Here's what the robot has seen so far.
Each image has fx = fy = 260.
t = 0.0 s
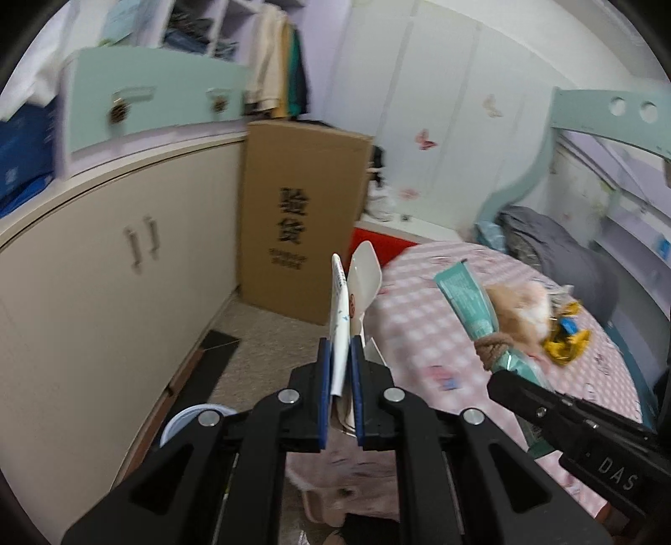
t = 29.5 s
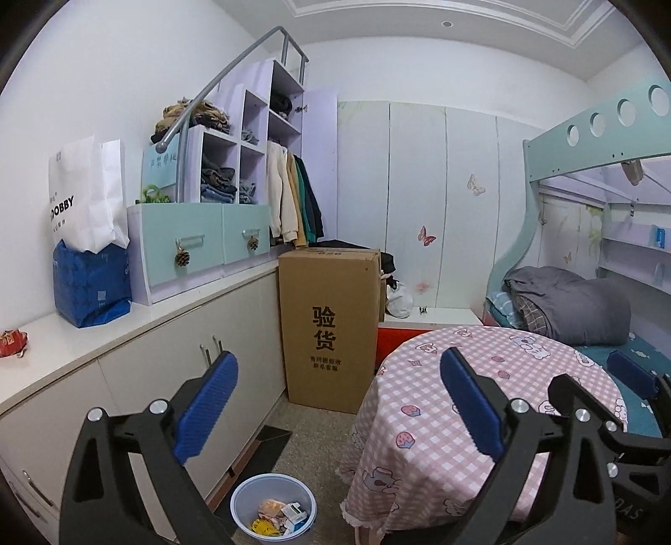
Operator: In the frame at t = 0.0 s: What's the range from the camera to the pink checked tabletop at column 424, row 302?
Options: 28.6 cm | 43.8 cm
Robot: 28.6 cm
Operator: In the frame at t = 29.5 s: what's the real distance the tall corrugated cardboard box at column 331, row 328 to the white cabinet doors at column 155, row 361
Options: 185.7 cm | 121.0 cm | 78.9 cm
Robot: 78.9 cm
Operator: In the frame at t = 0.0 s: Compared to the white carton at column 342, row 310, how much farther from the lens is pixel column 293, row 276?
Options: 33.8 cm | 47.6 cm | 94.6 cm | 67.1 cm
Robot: 94.6 cm
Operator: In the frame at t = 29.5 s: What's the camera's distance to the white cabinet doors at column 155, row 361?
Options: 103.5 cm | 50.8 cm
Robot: 50.8 cm
